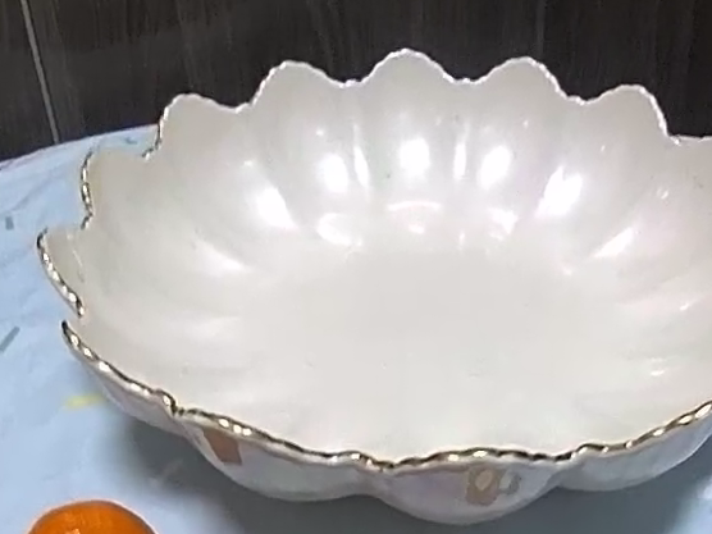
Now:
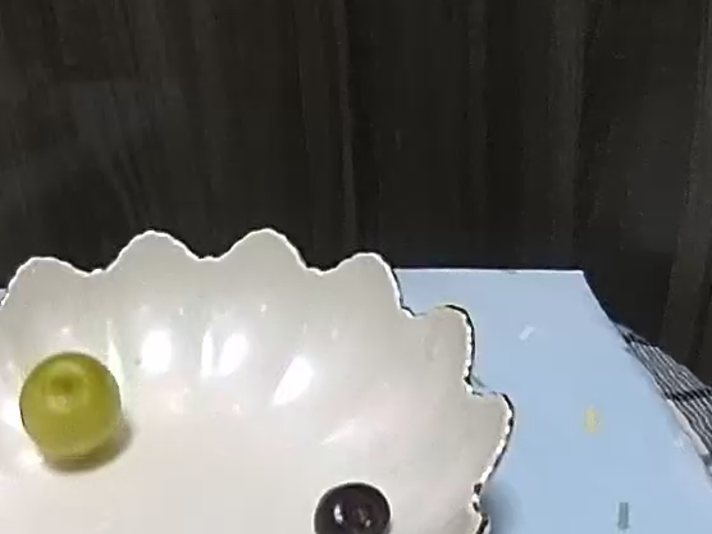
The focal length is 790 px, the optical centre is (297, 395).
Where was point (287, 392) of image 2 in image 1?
[552, 207]
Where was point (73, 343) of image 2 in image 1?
[327, 145]
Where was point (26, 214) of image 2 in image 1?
[231, 46]
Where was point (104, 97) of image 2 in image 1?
out of view
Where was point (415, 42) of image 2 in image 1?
out of view
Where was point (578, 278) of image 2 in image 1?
out of view
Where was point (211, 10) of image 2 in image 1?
out of view
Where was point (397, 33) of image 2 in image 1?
out of view
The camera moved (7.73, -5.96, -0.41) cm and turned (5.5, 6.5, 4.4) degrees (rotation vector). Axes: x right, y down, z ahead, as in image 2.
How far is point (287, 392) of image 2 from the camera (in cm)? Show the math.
Match in image 1: (552, 207)
Lens distortion: too large to triangulate
Depth ≈ 38.0 cm
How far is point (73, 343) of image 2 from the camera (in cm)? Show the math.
Match in image 1: (327, 145)
Lens distortion: too large to triangulate
Depth ≈ 39.3 cm
